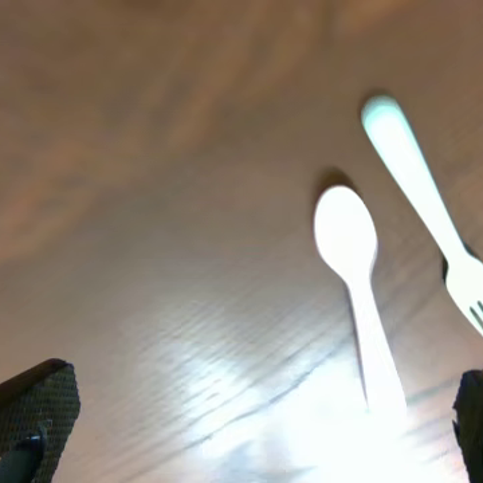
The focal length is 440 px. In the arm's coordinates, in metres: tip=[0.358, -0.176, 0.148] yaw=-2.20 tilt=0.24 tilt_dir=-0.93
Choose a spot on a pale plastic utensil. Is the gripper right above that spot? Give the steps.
Pale plastic utensil: pixel (471, 287)
Where the gripper would land: (244, 243)
Error right in the picture ≈ 0.137 m
Error up in the picture ≈ -0.027 m
Picture right, in the arm's axes = (cos(yaw), sin(yaw)) = (cos(-2.20), sin(-2.20)) = (-0.589, -0.808)
Picture up, in the arm's axes = (-sin(yaw), cos(yaw)) = (0.808, -0.589)
Move = error right × picture right + error up × picture up = 0.137 × (-0.589, -0.808) + (-0.027) × (0.808, -0.589) = (-0.103, -0.095) m
Goal = tip + move = (0.358, -0.176) + (-0.103, -0.095) = (0.255, -0.271) m
Length of the move = √((-0.103)² + (-0.095)²) = 0.140 m
Lined up (within 0.02 m)? 0.140 ≥ 0.02, so no
